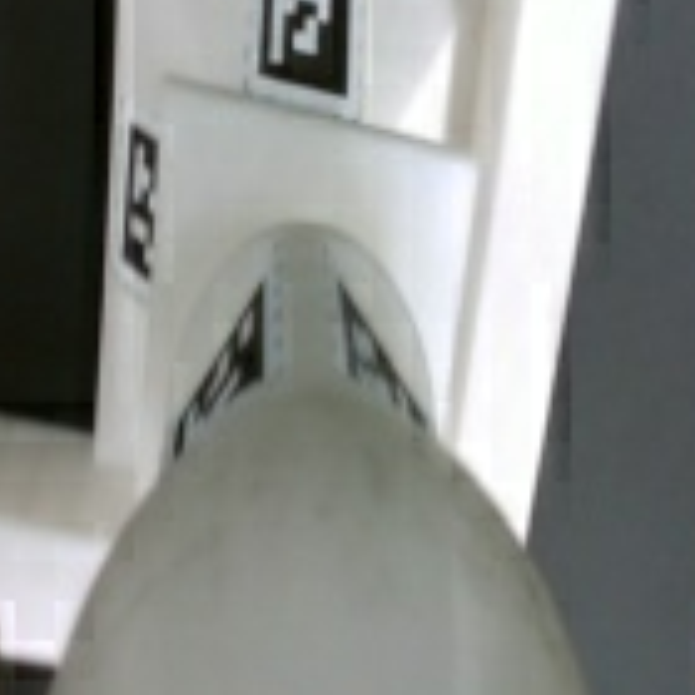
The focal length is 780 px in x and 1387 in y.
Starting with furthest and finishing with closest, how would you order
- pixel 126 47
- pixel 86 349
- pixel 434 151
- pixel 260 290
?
pixel 86 349 → pixel 126 47 → pixel 434 151 → pixel 260 290

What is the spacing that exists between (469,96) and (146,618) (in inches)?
5.39

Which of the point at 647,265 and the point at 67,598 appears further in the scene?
the point at 647,265

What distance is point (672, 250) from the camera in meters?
0.217

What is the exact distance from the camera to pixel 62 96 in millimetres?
187

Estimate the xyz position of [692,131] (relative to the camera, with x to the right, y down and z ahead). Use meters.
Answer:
(0.090, -0.032, 0.210)

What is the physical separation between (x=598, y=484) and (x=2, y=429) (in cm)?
16.3

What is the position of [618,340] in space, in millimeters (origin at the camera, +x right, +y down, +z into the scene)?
(74, -1, 220)

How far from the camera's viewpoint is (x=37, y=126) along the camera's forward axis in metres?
0.187

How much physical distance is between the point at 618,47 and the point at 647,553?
0.280 ft

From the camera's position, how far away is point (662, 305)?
0.220m

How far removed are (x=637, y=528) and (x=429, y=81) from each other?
10.4cm

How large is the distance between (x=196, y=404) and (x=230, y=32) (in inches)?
2.73

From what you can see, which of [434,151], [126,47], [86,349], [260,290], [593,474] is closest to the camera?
[260,290]

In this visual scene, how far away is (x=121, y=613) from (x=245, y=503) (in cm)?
1.3

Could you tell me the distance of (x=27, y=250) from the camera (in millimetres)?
194

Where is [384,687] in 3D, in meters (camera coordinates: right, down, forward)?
(0.003, 0.015, 0.064)

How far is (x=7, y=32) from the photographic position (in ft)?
0.597

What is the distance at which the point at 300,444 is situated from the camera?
75mm

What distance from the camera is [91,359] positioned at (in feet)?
0.663

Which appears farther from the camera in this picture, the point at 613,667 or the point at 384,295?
the point at 613,667

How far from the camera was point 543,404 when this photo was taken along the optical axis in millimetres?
188

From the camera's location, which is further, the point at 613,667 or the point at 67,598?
the point at 613,667
